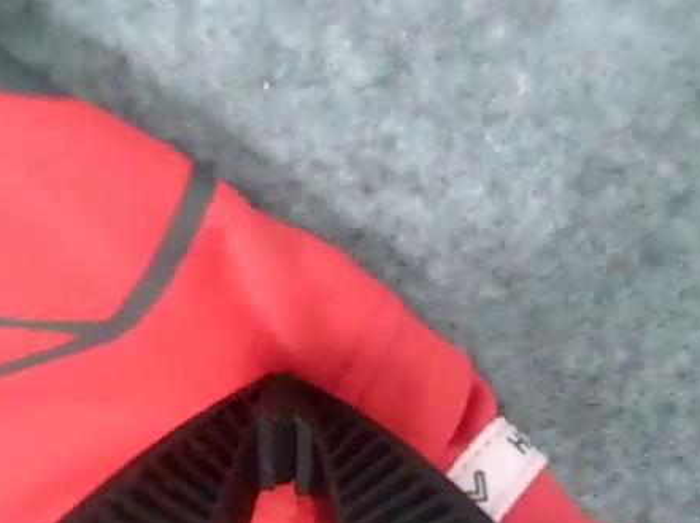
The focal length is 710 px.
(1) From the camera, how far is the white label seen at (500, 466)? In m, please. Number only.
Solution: 0.110
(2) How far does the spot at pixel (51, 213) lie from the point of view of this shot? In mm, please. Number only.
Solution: 97
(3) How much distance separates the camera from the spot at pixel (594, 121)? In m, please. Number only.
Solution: 0.112
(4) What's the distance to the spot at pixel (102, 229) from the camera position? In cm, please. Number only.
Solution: 9.9
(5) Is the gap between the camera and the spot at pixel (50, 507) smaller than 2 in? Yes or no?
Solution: No.
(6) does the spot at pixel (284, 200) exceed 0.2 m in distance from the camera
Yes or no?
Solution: No.
